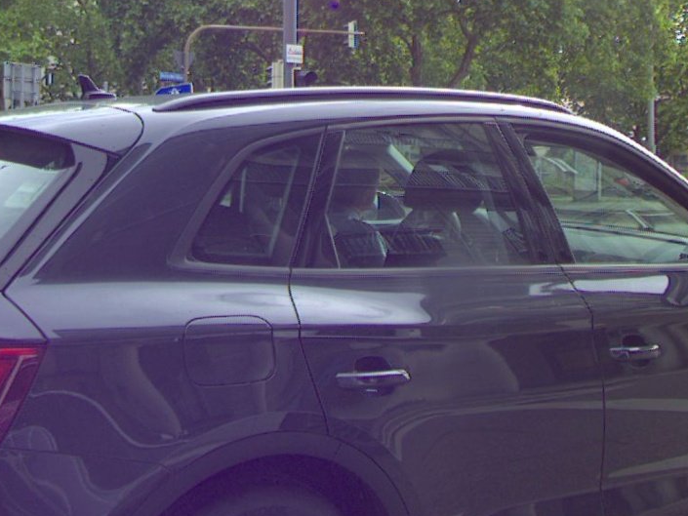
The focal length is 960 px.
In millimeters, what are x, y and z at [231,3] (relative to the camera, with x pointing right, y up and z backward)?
(-4950, 10813, -41609)

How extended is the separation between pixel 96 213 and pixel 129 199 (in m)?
0.09

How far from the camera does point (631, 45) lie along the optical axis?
1765 inches

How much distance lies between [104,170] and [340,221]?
1.61 meters

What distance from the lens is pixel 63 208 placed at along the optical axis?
210cm

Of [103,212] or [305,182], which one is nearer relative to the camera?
[103,212]

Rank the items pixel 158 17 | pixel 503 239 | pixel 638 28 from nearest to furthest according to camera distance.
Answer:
pixel 503 239 → pixel 638 28 → pixel 158 17

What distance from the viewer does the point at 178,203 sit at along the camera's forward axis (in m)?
2.18

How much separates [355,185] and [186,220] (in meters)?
1.60

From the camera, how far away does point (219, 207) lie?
2.41 meters

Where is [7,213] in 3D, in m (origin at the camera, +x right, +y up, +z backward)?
(-0.78, 0.10, -2.14)

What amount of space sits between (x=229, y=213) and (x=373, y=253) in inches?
43.3

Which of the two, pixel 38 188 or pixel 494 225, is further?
pixel 494 225

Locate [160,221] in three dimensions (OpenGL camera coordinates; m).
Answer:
(-0.42, 0.08, -2.18)

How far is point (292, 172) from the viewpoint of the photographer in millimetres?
2495

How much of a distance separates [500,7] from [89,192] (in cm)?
4003

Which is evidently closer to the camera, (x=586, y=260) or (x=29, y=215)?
(x=29, y=215)

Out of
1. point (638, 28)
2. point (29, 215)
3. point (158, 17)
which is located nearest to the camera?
point (29, 215)

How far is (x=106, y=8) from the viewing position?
144ft

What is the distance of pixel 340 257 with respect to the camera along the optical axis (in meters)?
3.66

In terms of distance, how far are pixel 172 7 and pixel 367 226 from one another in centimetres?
4103

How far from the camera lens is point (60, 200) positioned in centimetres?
206

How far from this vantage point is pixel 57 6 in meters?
54.9
